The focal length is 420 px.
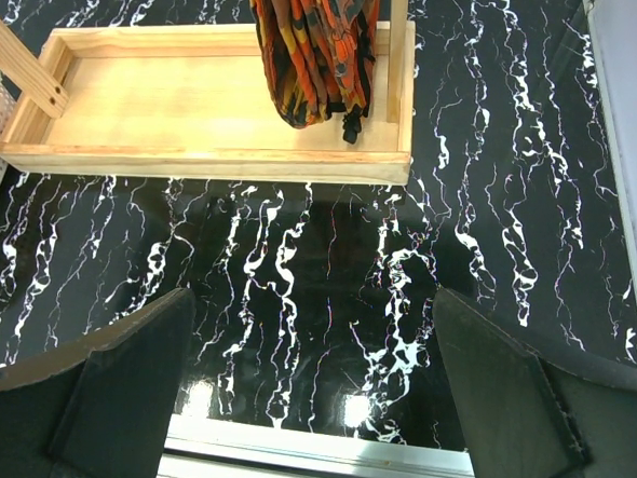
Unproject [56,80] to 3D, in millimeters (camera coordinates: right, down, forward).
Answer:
(-414, -251, 662)

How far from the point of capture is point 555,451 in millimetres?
75

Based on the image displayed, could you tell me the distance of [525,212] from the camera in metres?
0.514

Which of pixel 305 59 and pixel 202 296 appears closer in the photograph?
pixel 305 59

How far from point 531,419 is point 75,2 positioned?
0.973 meters

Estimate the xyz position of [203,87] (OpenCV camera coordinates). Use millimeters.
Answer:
(-176, -231, 646)

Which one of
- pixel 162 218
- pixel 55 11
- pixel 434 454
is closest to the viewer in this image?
pixel 434 454

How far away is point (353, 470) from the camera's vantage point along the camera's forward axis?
0.423 m

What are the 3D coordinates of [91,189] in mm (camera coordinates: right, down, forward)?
(-325, -71, 601)

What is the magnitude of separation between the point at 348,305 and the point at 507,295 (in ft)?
0.595

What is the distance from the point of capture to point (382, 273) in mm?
503

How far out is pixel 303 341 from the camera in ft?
1.578

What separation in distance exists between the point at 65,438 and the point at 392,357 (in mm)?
421

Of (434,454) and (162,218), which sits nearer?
(434,454)

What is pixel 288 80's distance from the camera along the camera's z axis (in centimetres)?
40.7

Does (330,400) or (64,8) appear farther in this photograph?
(64,8)

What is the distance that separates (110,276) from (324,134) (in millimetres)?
340

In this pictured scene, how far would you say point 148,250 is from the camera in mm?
551

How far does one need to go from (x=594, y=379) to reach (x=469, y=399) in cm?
5.3

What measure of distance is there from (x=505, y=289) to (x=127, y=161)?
1.659 feet

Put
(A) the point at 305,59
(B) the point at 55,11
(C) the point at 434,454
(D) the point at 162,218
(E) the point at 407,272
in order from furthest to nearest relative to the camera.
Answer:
(B) the point at 55,11 → (D) the point at 162,218 → (E) the point at 407,272 → (C) the point at 434,454 → (A) the point at 305,59

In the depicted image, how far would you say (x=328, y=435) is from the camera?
43.9 centimetres

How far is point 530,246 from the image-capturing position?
496mm
